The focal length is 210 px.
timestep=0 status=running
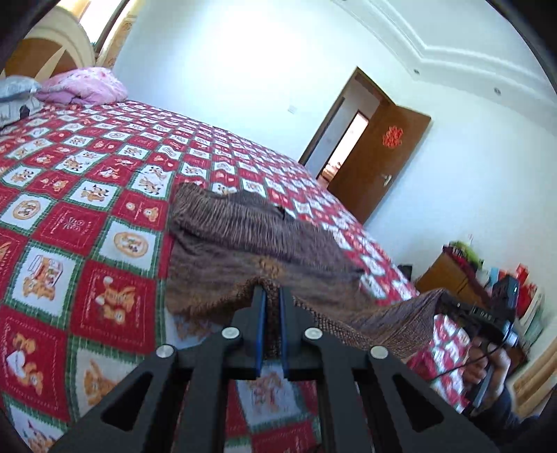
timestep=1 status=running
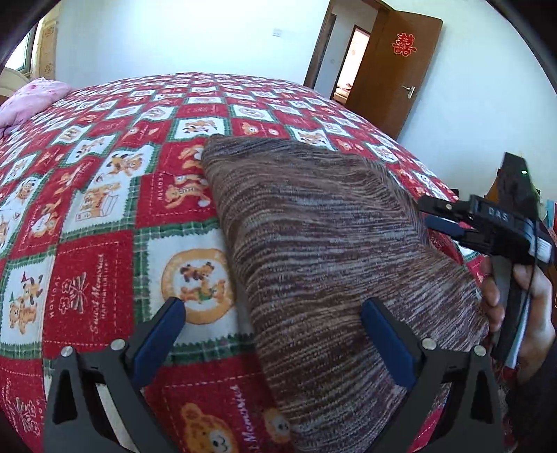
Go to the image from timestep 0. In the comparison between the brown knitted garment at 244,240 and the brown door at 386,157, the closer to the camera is the brown knitted garment.
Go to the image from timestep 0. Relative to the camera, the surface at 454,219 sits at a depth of 60.9 inches.
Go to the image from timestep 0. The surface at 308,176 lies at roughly 49.1 inches from the camera.
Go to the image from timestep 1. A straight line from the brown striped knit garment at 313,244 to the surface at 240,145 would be 4.9 inches long.
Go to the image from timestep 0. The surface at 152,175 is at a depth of 15.9 inches.
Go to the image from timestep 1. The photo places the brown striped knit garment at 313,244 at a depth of 4.8 inches.
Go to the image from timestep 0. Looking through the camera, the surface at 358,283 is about 17.9 inches away.
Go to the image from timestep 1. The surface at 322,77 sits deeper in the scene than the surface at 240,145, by 114.7 inches.
